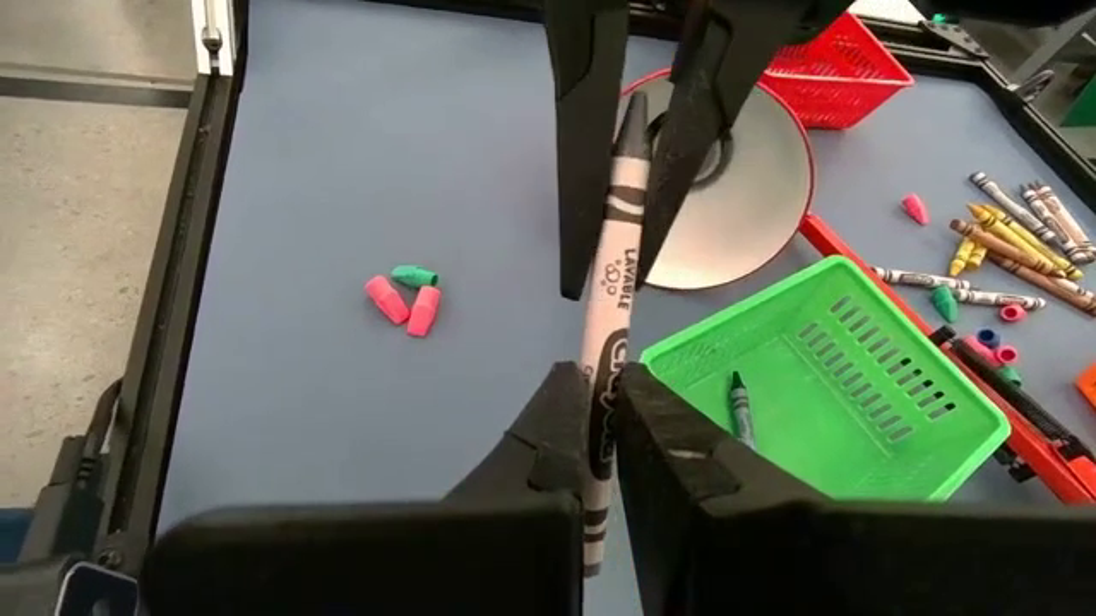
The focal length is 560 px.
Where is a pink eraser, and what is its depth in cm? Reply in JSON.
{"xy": [382, 291], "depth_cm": 27.2}
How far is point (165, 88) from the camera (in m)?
1.436
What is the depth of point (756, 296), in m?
0.262
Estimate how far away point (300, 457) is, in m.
0.230
